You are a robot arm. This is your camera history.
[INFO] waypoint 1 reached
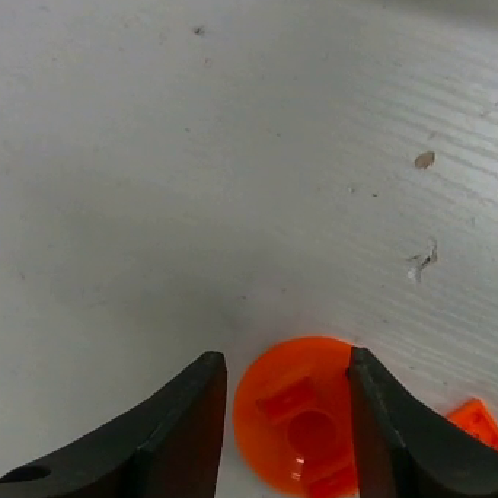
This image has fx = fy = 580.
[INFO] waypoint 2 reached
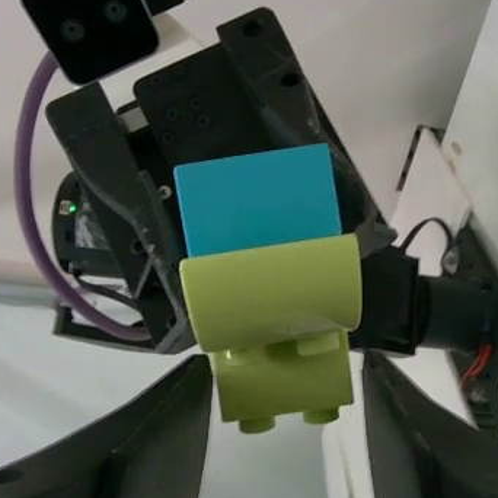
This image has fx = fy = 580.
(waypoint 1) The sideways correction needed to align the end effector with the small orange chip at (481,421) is two inches to the right.
